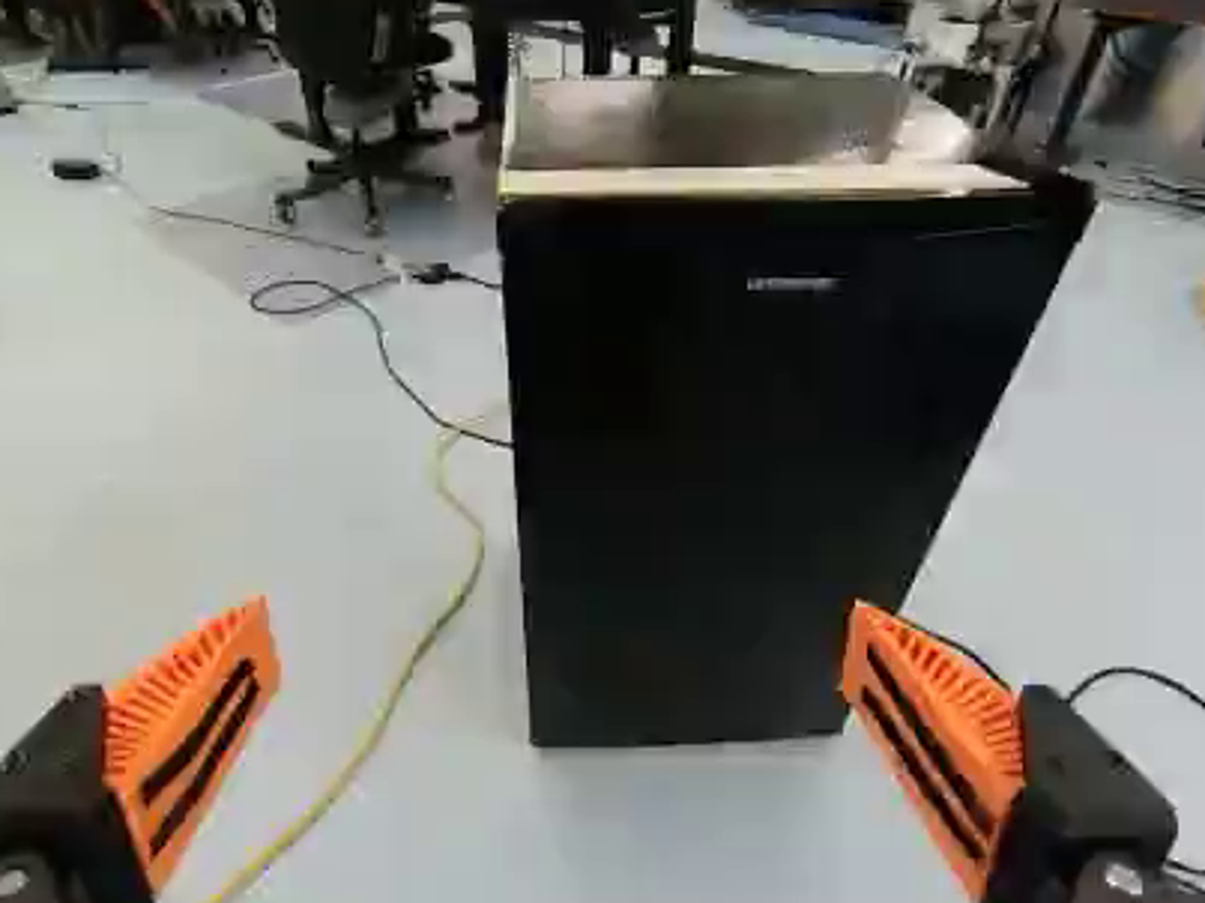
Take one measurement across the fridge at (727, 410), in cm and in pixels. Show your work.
Physical span ≈ 44.6 cm
Opposite edges: (512, 414), (997, 406)
Apparent span = sqrt((997 - 512)^2 + (414 - 406)^2) = 485 px
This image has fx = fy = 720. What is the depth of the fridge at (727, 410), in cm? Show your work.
Depth = focal length * physical span / apparent span = 720 * 44.6 / 485 = 66.2 cm
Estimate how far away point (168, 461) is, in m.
1.51
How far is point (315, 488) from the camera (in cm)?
144.0
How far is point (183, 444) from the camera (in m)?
1.56
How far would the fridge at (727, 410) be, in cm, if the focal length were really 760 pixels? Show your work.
Depth = focal length * physical span / apparent span = 760 * 44.6 / 485 = 69.9 cm
